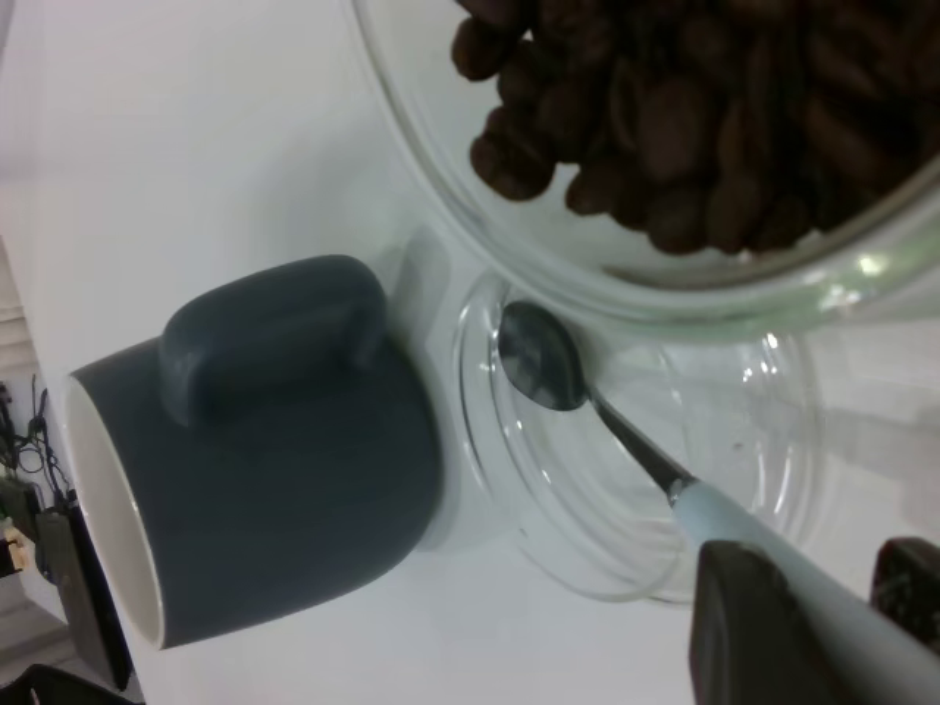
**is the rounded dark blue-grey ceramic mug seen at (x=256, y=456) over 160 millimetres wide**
Nope

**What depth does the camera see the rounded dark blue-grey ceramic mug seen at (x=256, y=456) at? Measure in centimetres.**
~23.1 centimetres

